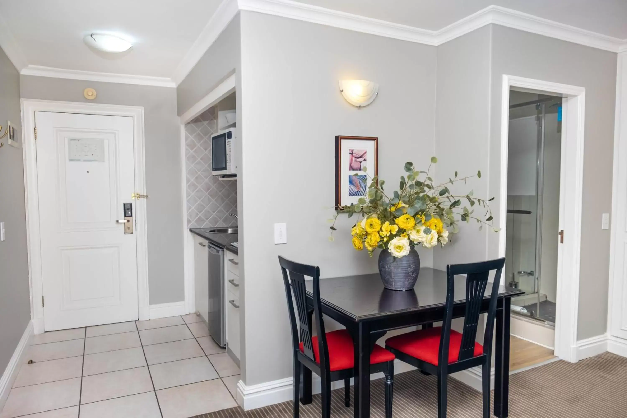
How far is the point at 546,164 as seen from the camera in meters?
3.94

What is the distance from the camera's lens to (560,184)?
3.52 m

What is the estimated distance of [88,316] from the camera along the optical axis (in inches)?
159

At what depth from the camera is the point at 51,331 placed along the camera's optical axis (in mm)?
3904

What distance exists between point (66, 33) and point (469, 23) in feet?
8.70

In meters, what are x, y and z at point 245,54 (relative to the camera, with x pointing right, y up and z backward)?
(-0.38, 0.87, -2.40)

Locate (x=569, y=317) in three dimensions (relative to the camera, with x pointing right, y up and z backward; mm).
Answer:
(1866, -792, -3135)

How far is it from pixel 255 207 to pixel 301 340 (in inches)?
30.8

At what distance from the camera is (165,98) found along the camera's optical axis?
421 centimetres

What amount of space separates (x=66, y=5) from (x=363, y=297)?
7.66 ft

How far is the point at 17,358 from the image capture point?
306 centimetres

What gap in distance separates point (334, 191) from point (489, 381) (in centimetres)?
135

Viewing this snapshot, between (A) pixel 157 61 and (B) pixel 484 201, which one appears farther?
(A) pixel 157 61

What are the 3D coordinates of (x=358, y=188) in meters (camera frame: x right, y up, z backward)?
(0.29, 0.13, -2.76)

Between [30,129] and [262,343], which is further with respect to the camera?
[30,129]

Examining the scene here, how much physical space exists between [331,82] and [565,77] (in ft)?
5.34

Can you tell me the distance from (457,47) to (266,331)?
2181mm

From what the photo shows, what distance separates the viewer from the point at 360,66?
275cm

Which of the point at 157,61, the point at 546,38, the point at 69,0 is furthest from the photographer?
the point at 157,61

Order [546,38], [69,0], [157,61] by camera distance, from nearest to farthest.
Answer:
[69,0]
[546,38]
[157,61]

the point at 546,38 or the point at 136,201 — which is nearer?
the point at 546,38

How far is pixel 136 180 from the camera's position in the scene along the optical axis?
163 inches

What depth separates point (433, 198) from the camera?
228 cm
